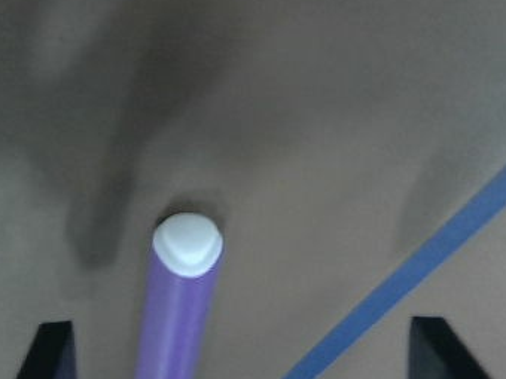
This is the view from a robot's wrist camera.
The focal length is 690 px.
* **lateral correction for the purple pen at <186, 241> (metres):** left by 0.012
